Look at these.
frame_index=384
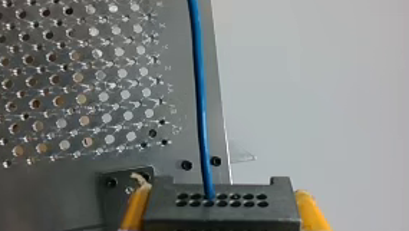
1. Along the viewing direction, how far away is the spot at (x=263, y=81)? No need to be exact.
971 millimeters.
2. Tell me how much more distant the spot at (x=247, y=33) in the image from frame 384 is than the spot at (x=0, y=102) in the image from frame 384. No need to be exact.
574 millimeters.
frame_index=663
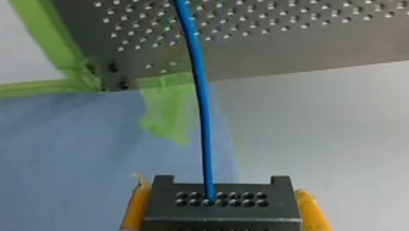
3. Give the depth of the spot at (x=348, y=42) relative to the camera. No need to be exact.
455 millimeters.
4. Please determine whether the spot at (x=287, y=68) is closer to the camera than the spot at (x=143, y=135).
Yes.
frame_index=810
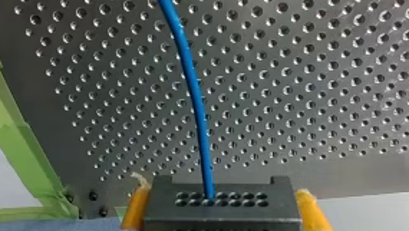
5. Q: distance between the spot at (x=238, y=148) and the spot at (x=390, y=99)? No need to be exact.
153 millimeters.
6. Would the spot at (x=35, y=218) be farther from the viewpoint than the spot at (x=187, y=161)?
Yes.
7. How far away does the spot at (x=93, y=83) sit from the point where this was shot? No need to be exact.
402 millimeters.
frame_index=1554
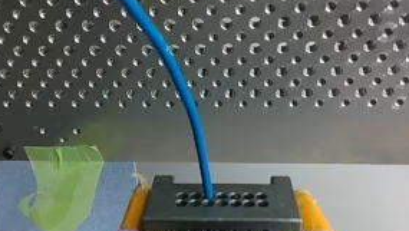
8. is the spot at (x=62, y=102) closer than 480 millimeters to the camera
Yes.
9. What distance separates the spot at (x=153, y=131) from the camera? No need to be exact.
378 millimeters.
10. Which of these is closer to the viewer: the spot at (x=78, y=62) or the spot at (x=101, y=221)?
The spot at (x=78, y=62).
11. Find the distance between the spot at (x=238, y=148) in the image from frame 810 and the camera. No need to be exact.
444 millimeters.
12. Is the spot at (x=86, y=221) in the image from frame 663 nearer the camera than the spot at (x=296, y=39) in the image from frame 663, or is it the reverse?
The spot at (x=296, y=39) in the image from frame 663.
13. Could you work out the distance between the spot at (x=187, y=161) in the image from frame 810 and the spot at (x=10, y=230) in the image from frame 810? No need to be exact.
310 millimeters.
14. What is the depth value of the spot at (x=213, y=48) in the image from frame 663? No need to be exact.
477 millimeters.
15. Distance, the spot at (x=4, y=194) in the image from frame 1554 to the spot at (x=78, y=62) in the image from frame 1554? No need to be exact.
253 millimeters.
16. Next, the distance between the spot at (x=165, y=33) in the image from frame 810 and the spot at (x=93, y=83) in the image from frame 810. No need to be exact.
87 millimeters.
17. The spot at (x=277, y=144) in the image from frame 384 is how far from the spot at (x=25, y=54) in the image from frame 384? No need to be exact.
677 millimeters.
